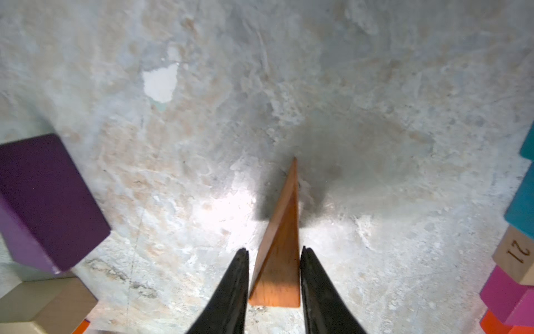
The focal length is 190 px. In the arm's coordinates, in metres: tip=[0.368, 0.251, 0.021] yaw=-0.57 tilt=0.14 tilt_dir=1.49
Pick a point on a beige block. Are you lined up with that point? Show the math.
Beige block: pixel (60, 297)
Where the gripper would land: (272, 272)
Offset right in the image ≈ -0.145 m
Offset up in the image ≈ -0.042 m
Image right, in the arm's axes = (cos(yaw), sin(yaw)) = (cos(-0.57), sin(-0.57)) = (0.842, -0.540)
Image up, in the arm's axes = (-sin(yaw), cos(yaw)) = (0.540, 0.842)
Move = offset right × image right + offset up × image up = -0.145 × (0.842, -0.540) + (-0.042) × (0.540, 0.842) = (-0.145, 0.043) m
Goal = tip + move = (0.368, 0.251) + (-0.145, 0.043) = (0.223, 0.294) m
Length of the move = √((-0.145)² + 0.043²) = 0.151 m
Lined up (within 0.02 m)? 0.151 ≥ 0.02, so no
